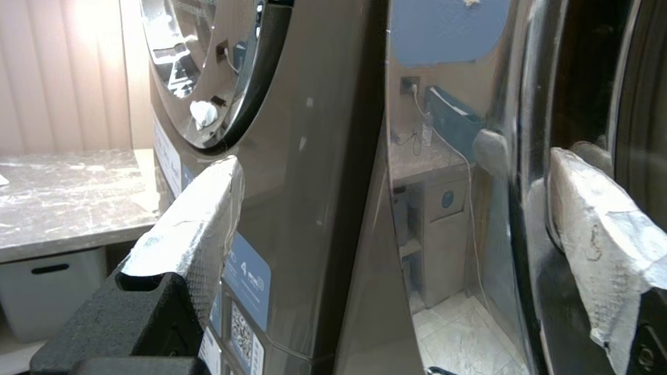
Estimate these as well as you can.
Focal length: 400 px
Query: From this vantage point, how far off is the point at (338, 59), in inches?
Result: Roughly 11.8 in
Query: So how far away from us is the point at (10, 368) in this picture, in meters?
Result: Roughly 1.133 m
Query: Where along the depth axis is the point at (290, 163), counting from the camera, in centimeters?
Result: Roughly 35.1 cm
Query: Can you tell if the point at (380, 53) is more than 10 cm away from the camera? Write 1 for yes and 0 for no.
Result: 1
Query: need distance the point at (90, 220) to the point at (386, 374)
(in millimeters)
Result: Roughly 1019 mm
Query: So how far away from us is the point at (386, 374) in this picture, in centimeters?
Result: Roughly 25.6 cm
